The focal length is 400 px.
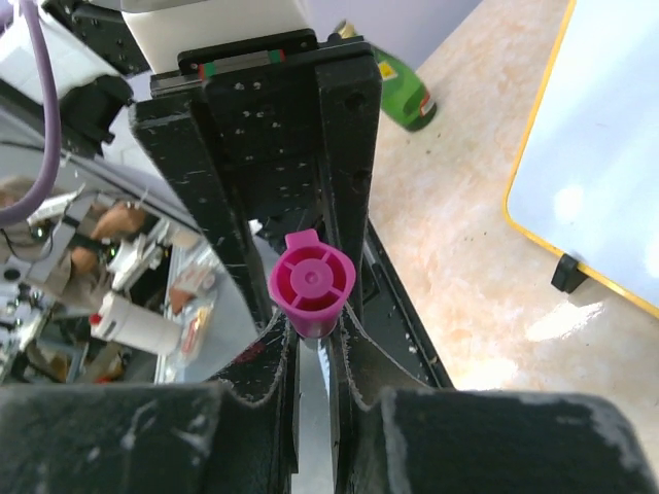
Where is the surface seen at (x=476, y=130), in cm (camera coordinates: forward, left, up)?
(52.2, -19.1, 15.6)

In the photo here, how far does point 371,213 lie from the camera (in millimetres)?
604

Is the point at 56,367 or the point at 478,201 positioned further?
the point at 56,367

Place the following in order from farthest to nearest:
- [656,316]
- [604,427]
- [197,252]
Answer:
[197,252] → [656,316] → [604,427]

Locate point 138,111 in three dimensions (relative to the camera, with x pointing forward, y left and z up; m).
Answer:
(0.131, 0.063, 0.046)

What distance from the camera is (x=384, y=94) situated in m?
0.57

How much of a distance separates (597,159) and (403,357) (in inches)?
10.24

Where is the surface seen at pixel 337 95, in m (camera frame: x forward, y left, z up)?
(0.134, -0.003, 0.052)

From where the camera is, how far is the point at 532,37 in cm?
52.6

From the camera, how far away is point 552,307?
0.35m

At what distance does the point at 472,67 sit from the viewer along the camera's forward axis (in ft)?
1.94

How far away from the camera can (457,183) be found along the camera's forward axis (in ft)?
1.65

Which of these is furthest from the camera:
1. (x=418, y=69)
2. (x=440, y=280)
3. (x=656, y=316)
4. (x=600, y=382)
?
(x=418, y=69)

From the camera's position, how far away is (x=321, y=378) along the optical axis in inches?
20.09

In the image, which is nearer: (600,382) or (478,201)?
(600,382)

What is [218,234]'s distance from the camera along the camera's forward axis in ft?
0.54

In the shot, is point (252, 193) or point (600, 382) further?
point (600, 382)

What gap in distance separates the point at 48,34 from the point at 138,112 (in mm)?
209

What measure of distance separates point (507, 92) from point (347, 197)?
453mm

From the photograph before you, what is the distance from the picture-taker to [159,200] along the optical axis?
2.647ft

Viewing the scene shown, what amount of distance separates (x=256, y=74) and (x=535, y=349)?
324 mm

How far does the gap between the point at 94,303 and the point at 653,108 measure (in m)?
1.60

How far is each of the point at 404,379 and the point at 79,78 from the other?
1.193 feet
